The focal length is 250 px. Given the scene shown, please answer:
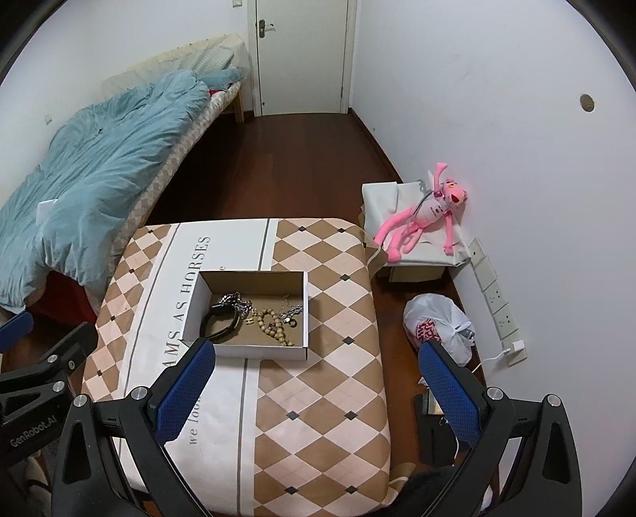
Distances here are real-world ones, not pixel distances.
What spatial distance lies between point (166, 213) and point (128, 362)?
44.77 inches

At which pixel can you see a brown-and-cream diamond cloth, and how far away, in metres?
(326, 382), 0.340 metres

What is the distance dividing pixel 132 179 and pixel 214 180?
0.91 meters

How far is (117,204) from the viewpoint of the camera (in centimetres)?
48.1

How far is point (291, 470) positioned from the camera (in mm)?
258

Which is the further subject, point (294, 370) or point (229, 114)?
point (229, 114)

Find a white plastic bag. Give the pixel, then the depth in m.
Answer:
[439,322], 0.688 m

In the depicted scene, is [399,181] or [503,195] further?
[399,181]

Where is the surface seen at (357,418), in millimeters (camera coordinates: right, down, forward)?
(60, 215, 306)

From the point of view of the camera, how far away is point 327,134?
1794mm

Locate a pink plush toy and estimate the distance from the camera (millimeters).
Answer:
(423, 217), 840 millimeters

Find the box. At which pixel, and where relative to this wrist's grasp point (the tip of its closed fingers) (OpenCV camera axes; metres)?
[304,314], offset (-0.016, 0.023, 0.199)

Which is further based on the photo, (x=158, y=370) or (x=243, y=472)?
(x=158, y=370)

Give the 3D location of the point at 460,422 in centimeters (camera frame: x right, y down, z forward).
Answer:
(5.2, 5.5, 6.4)

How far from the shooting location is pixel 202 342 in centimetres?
10.0

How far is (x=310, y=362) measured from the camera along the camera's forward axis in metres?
0.36

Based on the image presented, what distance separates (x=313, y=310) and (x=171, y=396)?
1.139ft

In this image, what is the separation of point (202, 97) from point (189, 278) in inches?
46.41

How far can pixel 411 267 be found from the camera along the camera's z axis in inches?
32.61

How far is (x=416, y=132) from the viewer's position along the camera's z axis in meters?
0.99

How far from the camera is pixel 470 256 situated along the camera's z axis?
0.75 m
